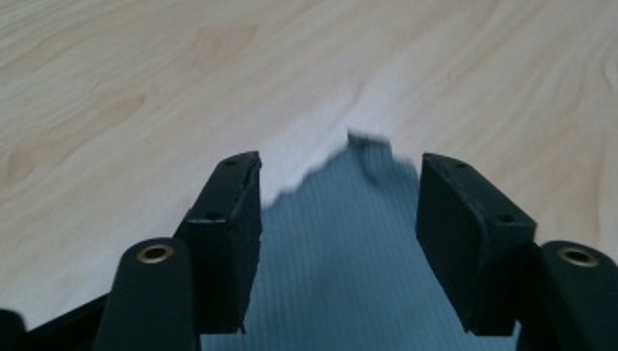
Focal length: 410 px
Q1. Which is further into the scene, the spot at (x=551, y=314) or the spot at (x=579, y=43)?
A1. The spot at (x=579, y=43)

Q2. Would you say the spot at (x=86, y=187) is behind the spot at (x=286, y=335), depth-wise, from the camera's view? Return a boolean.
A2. True

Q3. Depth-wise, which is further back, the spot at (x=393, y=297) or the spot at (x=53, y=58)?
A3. The spot at (x=53, y=58)

